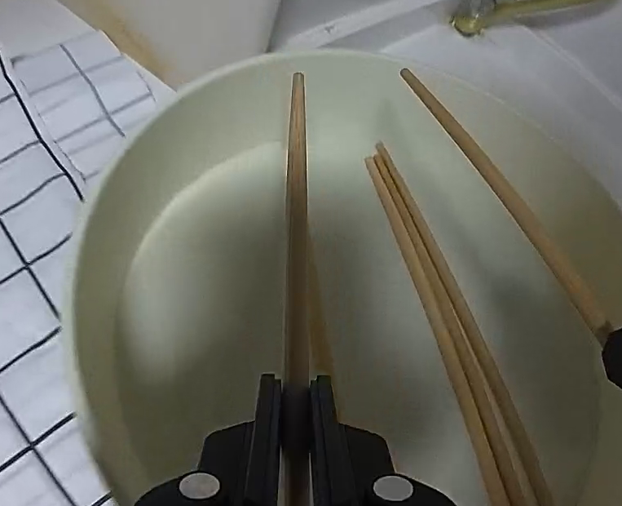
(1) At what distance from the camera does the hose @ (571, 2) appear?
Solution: 37.8 cm
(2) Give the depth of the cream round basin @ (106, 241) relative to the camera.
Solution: 18.5 cm
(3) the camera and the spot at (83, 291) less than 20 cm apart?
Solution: yes
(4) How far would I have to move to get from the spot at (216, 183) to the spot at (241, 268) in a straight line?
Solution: 5.1 cm
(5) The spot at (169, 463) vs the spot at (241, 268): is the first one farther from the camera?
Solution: no
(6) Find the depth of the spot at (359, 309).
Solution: 24.4 cm
